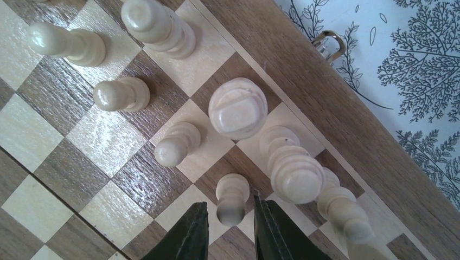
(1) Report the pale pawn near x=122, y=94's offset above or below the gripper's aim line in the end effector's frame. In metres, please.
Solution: Up: 0.047 m.
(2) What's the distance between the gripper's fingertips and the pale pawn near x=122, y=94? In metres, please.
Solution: About 0.064 m.
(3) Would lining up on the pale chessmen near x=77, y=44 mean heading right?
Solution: No.
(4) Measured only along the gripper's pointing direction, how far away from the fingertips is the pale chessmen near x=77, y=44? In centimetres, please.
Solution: About 2.3 cm.
